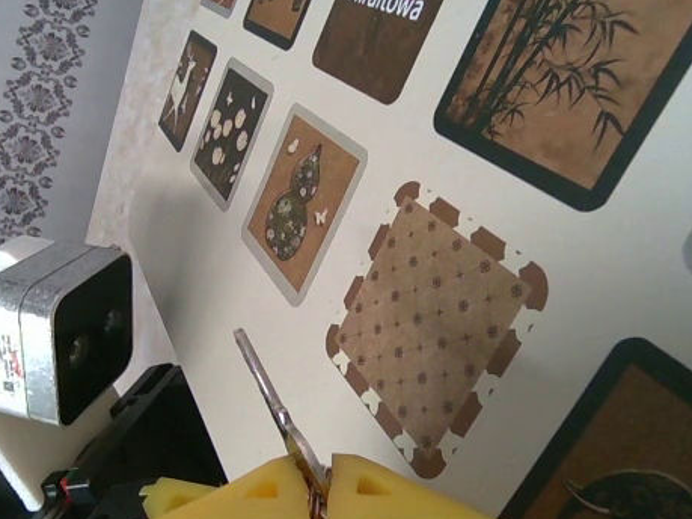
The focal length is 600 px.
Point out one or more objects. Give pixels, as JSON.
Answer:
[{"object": "thin silver key", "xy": [269, 385]}]

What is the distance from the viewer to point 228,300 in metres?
0.164

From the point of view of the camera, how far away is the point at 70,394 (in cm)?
15.6

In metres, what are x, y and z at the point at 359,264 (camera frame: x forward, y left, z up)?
(0.122, -0.003, -0.001)

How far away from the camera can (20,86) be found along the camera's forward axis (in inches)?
24.95

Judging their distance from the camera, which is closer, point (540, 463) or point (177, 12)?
point (540, 463)

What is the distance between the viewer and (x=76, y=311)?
0.506ft

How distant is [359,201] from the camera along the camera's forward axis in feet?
0.411

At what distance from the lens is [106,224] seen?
0.572 meters

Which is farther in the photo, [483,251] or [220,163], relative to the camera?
[220,163]

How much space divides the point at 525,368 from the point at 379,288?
0.115 ft

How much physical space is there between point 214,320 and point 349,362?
0.062 m

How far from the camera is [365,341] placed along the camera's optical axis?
11.6 cm

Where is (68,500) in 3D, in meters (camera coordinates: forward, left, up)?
(0.166, 0.081, -0.070)

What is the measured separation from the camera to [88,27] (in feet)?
2.180

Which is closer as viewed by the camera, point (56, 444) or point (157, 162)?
point (56, 444)

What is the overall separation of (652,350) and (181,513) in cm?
6.1

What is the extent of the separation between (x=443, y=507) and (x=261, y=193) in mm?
103
